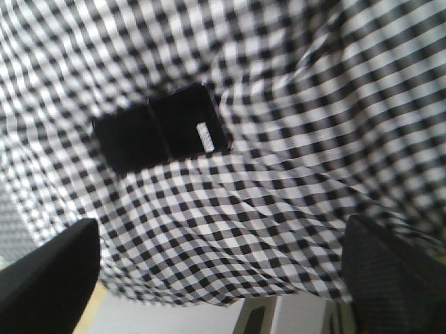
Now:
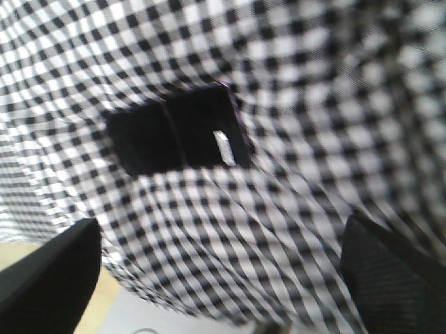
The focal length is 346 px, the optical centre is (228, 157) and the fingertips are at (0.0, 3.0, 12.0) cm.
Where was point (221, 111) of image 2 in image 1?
[201, 105]
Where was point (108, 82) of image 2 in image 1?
[97, 87]
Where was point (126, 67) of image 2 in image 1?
[115, 72]
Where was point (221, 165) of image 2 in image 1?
[203, 154]
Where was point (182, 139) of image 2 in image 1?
[166, 135]
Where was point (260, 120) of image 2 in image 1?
[235, 109]
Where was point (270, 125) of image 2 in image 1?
[244, 112]
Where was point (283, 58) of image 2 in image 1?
[252, 56]
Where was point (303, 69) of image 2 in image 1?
[268, 65]
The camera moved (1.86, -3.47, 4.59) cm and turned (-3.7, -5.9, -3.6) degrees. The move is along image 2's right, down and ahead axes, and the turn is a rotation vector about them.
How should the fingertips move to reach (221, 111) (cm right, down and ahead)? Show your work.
In image 1: (201, 105)
Lens distortion: small
With the camera's turn undone = (201, 105) rotated by (3.7, 5.9, 3.6) degrees = (241, 82)
Shift in y = 82 - 111 = -29 px
Pixels from centre = 82 - 157 = -75 px
Depth = (focal length · move down - pixels from centre · move ahead) / shift = (346 · (-3.47) - (-75) · 4.59) / (-29) = (-1200.62 - (-344.25)) / (-29) = -856.37 / (-29) = 29.5 cm
Right of the camera = (x - centre x) · depth / focal length = (221 - 228) · 29.5 / 346 = -0.6 cm
Down from the camera = (y - centre y) · depth / focal length = (111 - 157) · 29.5 / 346 = -3.9 cm
From the fingertips = (right, down, depth) - fingertips = (-0.6, -3.9, 29.5) - (0.0, 3.0, 12.0) = (-0.6, -6.9, 17.5) cm
If I closed now, would that point be between the fingertips? no
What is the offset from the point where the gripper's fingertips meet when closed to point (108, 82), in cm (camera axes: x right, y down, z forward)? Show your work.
In image 1: (97, 87)
Lens distortion: small
With the camera's turn undone = (97, 87) rotated by (3.7, 5.9, 3.6) degrees = (140, 59)
Shift in x = 140 - 108 = 32 px
Pixels from centre = 140 - 228 = -88 px
Depth = (focal length · move right - pixels from centre · move ahead) / shift = (346 · 1.86 - (-88) · 4.59) / 32 = (643.56 - (-403.92)) / 32 = 1047.48 / 32 = 32.7 cm
Right of the camera = (x - centre x) · depth / focal length = (108 - 228) · 32.7 / 346 = -11.3 cm
Down from the camera = (y - centre y) · depth / focal length = (82 - 157) · 32.7 / 346 = -7.1 cm
From the fingertips = (right, down, depth) - fingertips = (-11.3, -7.1, 32.7) - (0.0, 3.0, 12.0) = (-11.3, -10.1, 20.7) cm
If I closed now, would that point be between the fingertips? no
